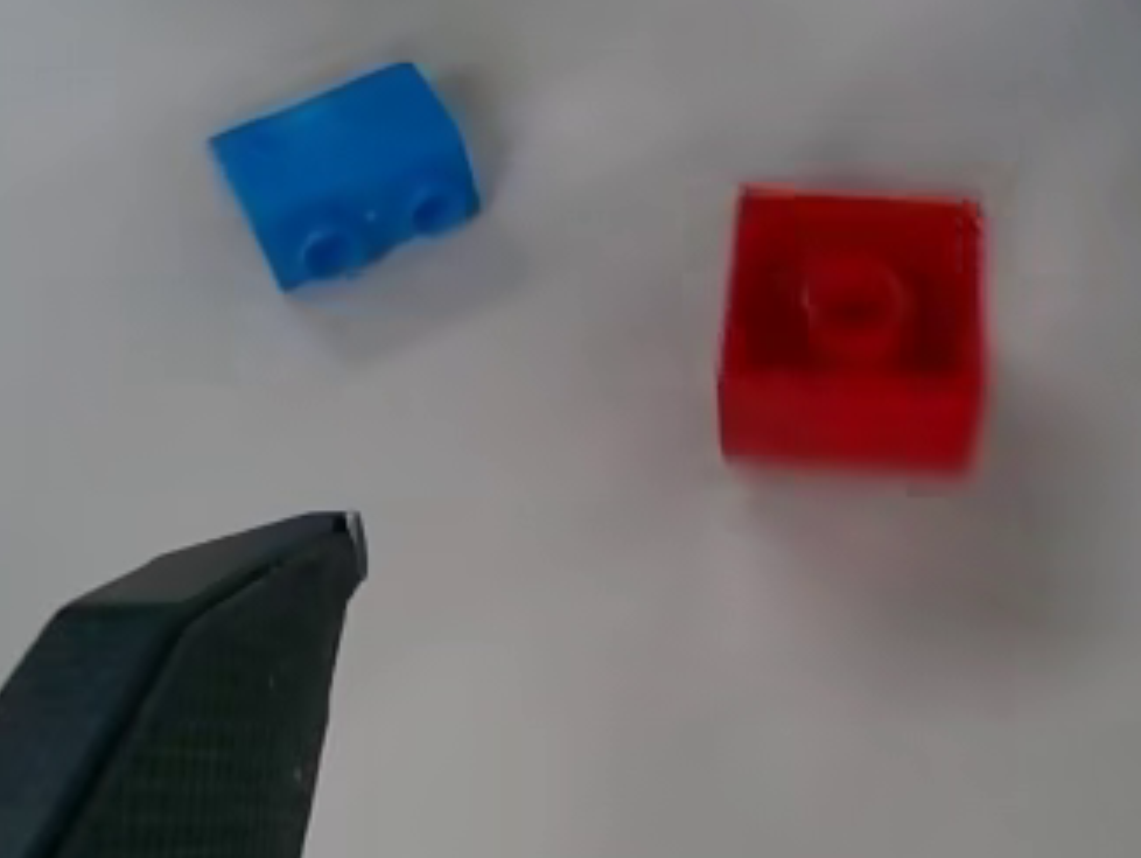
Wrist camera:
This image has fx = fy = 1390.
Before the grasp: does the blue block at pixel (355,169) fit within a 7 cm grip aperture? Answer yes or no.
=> Yes
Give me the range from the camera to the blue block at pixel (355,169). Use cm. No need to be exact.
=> 19 cm
